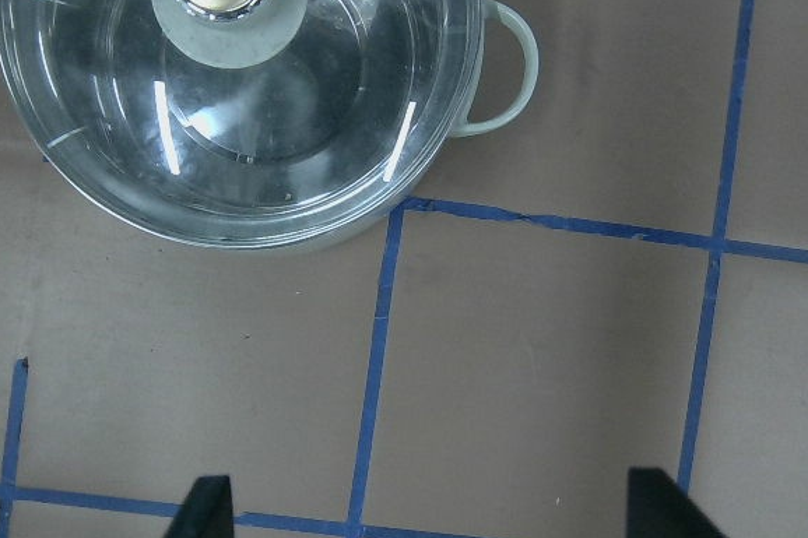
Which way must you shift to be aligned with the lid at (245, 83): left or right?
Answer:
Left.
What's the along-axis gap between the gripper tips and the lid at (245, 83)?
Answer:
27.3 centimetres.
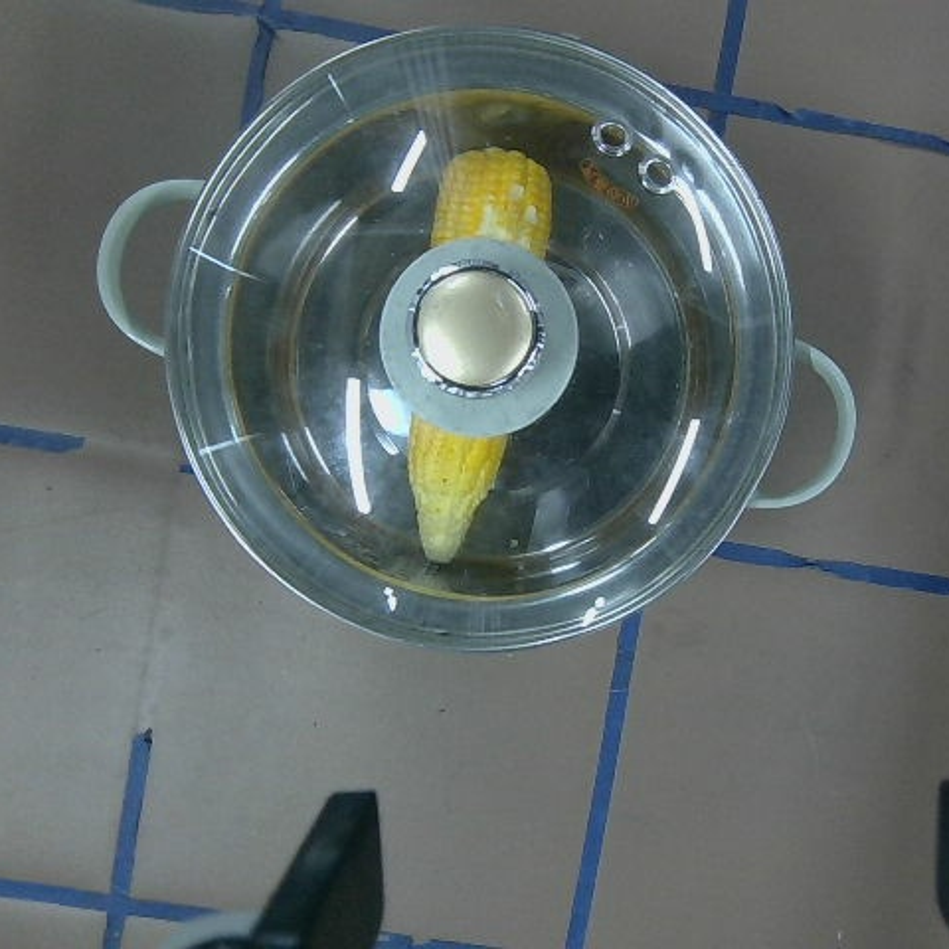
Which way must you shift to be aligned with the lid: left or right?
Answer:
Left.
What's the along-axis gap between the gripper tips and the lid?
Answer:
14.6 centimetres.
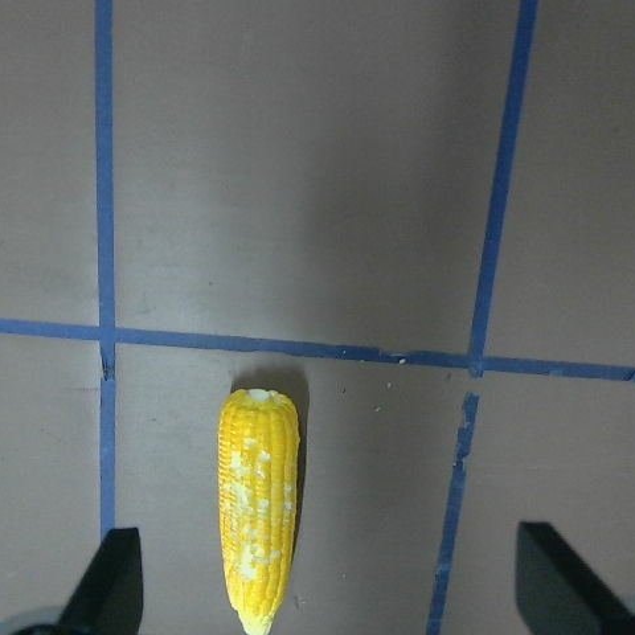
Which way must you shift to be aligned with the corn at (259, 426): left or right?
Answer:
Left.
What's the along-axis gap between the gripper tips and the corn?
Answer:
19.8 centimetres.
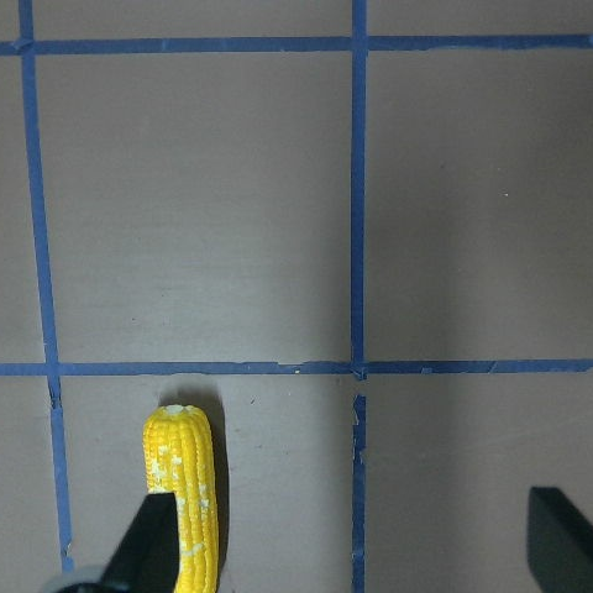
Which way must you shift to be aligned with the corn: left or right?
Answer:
Left.
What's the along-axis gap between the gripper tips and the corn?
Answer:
23.8 centimetres.
